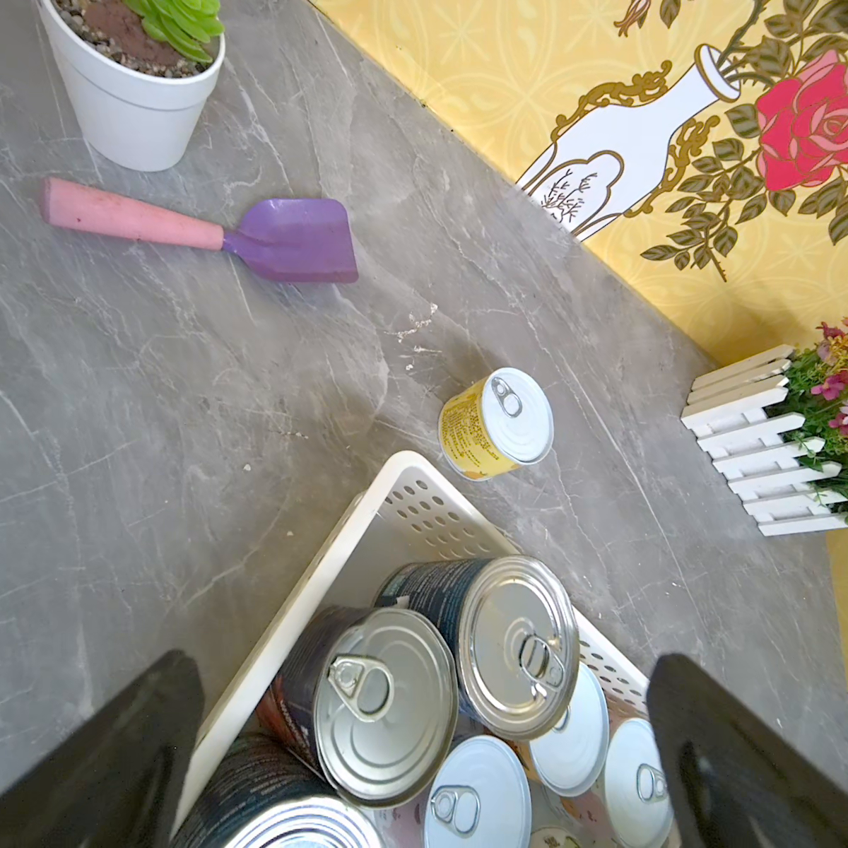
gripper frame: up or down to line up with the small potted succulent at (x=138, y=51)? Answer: up
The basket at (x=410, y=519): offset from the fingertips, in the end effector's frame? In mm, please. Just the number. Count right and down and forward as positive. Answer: -4, 129, 206
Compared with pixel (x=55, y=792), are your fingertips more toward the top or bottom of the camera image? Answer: Top.
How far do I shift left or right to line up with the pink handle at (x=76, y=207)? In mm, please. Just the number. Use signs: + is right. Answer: -200
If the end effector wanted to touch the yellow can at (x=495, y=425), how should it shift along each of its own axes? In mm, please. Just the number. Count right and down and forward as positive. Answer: 60, 84, 255
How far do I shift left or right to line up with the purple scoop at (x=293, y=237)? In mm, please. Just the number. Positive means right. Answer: -96
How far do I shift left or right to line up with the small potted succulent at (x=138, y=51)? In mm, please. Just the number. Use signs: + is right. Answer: -160
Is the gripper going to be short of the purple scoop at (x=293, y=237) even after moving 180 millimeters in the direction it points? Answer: Yep.
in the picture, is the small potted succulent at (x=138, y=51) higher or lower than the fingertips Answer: Higher.
